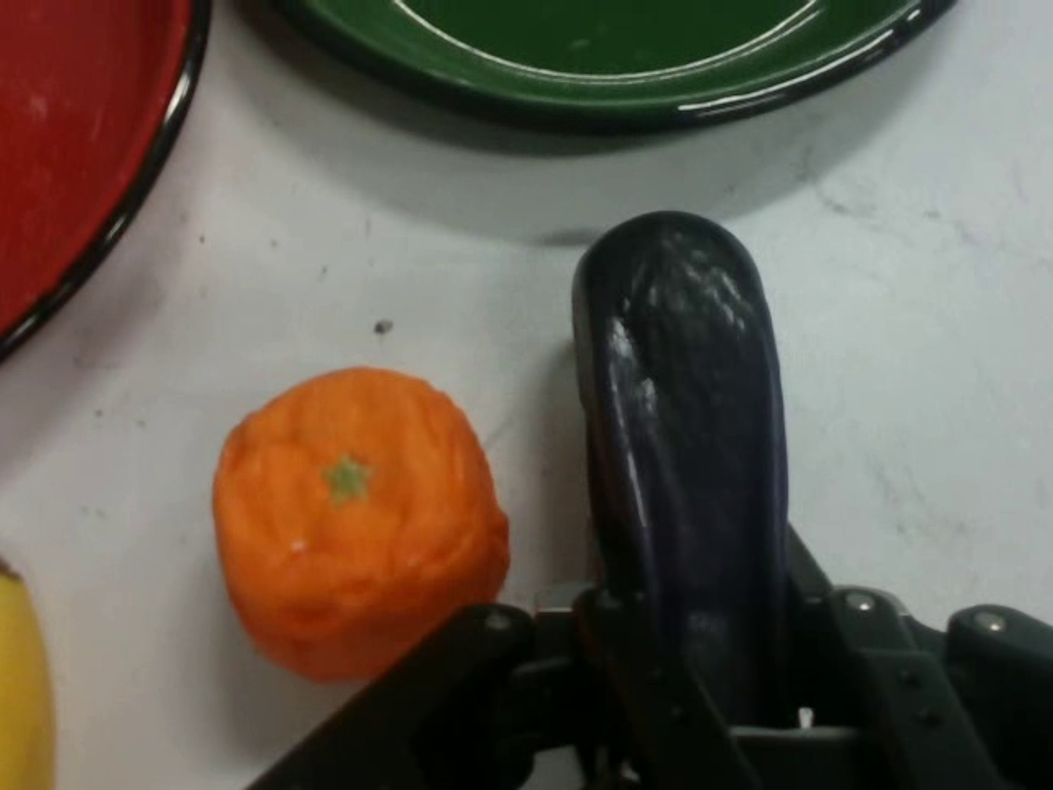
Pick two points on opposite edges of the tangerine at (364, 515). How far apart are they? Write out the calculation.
Real size ≈ 5.4 cm
Edges: (226, 585), (484, 456)
Size in the image = √((484 - 226)² + (585 - 456)²) = 288 px
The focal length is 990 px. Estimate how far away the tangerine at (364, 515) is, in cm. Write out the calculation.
Depth = focal length · real size / size in the image = 990 · 5.4 / 288 = 18.6 cm
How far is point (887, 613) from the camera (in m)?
0.136
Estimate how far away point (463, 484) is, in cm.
18.7
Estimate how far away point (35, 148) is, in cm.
26.4
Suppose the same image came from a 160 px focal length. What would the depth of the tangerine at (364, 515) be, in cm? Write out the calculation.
Depth = focal length · real size / size in the image = 160 · 5.4 / 288 = 3.0 cm
